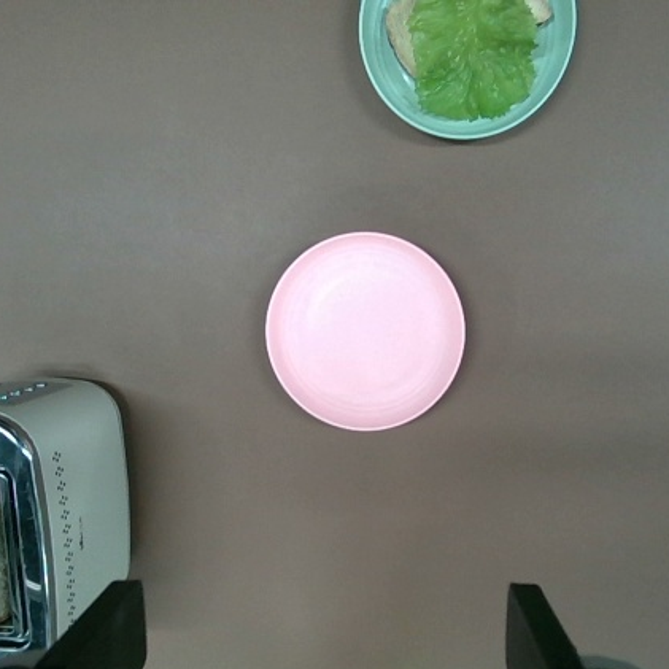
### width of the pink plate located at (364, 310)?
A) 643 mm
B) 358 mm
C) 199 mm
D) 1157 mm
C

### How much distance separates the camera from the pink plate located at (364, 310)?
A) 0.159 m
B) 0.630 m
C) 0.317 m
B

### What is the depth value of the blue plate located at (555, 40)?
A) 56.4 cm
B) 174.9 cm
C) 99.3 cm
A

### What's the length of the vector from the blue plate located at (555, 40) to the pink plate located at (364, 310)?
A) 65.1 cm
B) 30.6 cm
B

